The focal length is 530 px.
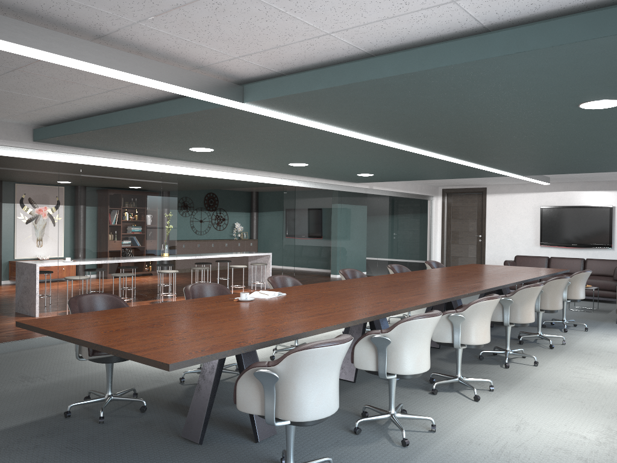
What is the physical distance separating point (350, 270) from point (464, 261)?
6591mm

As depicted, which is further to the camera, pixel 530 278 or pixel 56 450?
pixel 530 278

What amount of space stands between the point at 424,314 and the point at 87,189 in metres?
4.16

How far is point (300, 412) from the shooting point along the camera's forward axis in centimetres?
234

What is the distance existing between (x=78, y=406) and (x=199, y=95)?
227 cm

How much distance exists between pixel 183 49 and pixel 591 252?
9890 mm

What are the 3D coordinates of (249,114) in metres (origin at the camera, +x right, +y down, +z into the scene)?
(-0.41, -0.82, 3.73)

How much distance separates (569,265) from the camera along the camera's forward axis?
994cm

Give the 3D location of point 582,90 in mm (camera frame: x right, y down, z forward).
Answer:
(1512, -778, 2944)

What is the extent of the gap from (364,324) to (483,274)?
2.54 m

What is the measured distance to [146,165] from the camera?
6.30m

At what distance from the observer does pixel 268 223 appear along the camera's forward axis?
1575 centimetres

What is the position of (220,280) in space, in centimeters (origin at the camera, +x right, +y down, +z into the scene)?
(-196, 109, 1185)

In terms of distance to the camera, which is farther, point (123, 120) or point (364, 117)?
point (123, 120)

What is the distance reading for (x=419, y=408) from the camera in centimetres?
373

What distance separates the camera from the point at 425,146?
5.09 metres

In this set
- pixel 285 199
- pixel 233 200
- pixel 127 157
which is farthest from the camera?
pixel 233 200

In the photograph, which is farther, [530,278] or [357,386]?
[530,278]

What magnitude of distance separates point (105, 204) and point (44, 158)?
81cm

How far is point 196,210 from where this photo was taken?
14380mm

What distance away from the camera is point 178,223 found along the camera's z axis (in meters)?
13.9

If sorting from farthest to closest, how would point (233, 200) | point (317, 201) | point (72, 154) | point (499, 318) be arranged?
point (233, 200) → point (317, 201) → point (72, 154) → point (499, 318)

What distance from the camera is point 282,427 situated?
10.9 ft
